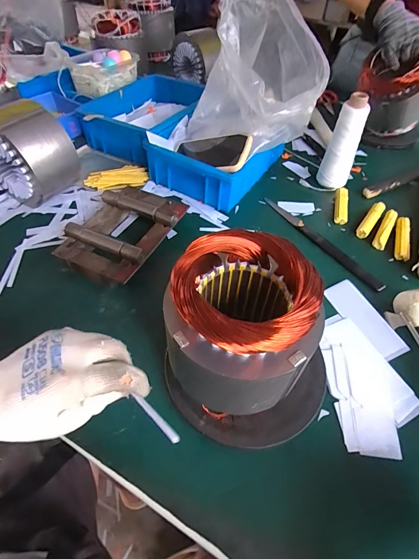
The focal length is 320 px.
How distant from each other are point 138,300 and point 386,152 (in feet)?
2.29

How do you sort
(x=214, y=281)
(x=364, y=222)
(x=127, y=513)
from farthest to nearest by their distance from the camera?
(x=127, y=513) > (x=364, y=222) > (x=214, y=281)

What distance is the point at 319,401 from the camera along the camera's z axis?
0.38 meters

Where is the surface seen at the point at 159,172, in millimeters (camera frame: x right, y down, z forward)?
(-100, -212, 634)

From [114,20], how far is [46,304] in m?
0.84

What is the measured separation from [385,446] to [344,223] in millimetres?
380

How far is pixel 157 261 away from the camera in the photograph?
503 mm

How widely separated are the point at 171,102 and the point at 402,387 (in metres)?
0.81

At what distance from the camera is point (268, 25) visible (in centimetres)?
56.0

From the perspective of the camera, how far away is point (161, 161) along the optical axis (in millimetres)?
605

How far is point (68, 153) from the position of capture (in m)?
0.58

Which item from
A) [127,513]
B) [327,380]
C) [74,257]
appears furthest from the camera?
[127,513]

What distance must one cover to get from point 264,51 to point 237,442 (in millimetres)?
643

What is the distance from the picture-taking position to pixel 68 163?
1.938ft

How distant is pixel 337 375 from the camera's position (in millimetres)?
405

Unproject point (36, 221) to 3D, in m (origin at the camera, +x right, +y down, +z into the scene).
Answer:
(-0.311, -0.104, 0.578)

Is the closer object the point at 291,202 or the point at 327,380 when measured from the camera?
the point at 327,380

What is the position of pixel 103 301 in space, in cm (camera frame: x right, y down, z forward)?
(-15.6, 3.2, 47.1)

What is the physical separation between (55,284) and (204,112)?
15.66 inches

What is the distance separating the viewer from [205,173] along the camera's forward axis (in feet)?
1.84

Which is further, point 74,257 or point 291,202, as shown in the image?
point 291,202

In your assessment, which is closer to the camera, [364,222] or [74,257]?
[74,257]

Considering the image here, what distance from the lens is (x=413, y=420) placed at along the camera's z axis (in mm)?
376
